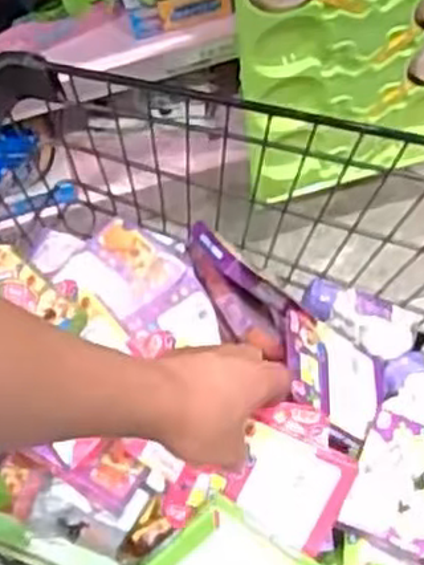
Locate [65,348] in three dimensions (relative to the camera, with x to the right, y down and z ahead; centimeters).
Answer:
(-7.4, 3.2, 45.7)

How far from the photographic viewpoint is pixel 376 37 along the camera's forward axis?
39.69 inches

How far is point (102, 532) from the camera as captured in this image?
0.72 meters

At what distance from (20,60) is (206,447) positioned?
13.02 inches

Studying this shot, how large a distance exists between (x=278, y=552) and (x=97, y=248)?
297mm

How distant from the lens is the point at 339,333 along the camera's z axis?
31.28 inches

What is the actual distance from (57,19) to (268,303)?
492 millimetres

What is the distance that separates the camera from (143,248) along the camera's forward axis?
78.7cm

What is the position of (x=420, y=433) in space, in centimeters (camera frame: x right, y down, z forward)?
(16.4, 11.7, 70.5)

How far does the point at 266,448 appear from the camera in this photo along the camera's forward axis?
0.67 metres

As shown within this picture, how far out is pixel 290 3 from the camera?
3.004 ft

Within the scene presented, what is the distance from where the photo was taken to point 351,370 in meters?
0.76

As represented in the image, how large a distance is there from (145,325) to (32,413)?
30.1 cm

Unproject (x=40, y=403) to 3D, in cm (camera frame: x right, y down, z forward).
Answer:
(-8.3, 5.8, 44.5)

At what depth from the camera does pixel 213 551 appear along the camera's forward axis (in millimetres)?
657

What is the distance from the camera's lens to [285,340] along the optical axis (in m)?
0.73

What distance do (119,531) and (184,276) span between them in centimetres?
21.2
